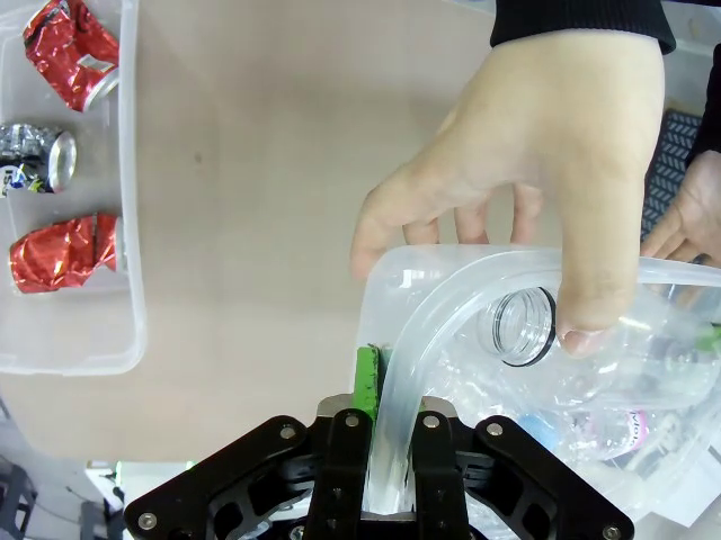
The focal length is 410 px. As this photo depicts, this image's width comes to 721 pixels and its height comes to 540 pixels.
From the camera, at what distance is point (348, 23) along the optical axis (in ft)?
1.000

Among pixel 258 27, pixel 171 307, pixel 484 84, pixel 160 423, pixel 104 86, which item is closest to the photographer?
pixel 484 84

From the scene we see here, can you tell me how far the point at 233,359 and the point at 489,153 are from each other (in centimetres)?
39.3

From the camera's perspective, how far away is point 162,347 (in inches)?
16.30

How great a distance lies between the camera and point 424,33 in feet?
1.064

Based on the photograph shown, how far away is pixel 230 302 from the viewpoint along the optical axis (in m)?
0.410

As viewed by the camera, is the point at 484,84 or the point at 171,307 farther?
the point at 171,307

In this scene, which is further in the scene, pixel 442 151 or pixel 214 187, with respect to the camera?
pixel 214 187

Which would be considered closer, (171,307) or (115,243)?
(115,243)

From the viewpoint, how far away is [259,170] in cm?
35.2

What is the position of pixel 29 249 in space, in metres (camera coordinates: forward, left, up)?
(0.281, 0.296, 0.024)

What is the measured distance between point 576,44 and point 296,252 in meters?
0.333

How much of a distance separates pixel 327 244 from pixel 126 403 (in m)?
0.323

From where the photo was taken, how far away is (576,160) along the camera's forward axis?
0.111m

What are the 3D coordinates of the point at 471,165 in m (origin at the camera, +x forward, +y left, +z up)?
(0.139, -0.040, 0.039)

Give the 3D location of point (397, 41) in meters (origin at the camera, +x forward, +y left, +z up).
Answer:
(0.323, -0.033, 0.210)

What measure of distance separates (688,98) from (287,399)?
718 millimetres

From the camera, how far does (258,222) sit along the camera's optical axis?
0.376 meters

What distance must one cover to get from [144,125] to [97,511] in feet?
8.278

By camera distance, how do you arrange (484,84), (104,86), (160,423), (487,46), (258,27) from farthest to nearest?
(160,423), (487,46), (258,27), (104,86), (484,84)

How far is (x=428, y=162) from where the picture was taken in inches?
5.92

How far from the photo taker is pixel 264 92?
12.51 inches

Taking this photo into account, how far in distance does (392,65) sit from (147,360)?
0.403 m
